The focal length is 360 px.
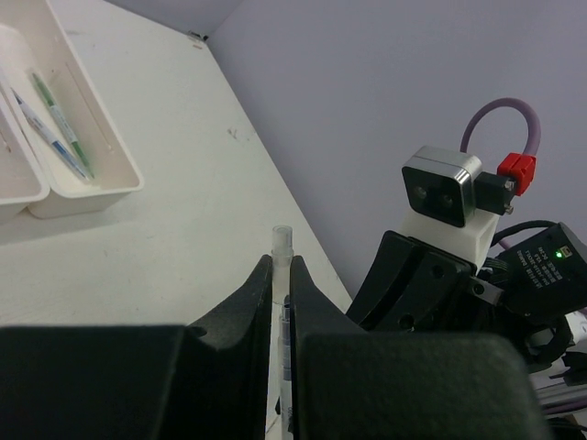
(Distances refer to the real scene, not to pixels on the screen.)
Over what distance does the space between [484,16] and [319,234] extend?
52.1 centimetres

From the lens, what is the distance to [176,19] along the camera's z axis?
2.505 feet

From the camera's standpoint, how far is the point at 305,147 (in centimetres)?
80.7

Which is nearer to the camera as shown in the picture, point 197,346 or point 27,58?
point 197,346

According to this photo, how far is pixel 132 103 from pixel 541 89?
2.195ft

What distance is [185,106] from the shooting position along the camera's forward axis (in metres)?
0.63

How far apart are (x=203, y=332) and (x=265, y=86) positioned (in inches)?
32.72

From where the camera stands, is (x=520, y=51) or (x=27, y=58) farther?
(x=520, y=51)

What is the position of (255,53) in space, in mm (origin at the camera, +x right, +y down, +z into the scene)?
(-102, -394, 827)

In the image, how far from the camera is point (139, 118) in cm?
52.0

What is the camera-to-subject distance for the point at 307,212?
2.717 ft

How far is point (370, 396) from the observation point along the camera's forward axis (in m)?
0.03

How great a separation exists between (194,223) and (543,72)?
2.052 ft

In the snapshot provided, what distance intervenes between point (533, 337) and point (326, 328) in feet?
0.97

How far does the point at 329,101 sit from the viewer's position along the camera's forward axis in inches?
30.27

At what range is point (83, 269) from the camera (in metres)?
0.35

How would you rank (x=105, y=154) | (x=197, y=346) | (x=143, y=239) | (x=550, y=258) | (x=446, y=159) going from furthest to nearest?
(x=143, y=239)
(x=105, y=154)
(x=550, y=258)
(x=446, y=159)
(x=197, y=346)

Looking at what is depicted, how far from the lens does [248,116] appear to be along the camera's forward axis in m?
0.86

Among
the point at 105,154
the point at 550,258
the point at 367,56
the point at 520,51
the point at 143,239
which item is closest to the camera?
the point at 550,258

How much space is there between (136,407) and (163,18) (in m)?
0.88

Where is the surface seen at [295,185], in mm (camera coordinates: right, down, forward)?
(-8, -86, 831)

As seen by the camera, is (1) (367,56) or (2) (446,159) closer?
(2) (446,159)

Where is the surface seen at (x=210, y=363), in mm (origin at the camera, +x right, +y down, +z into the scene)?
(-11, 17, 43)
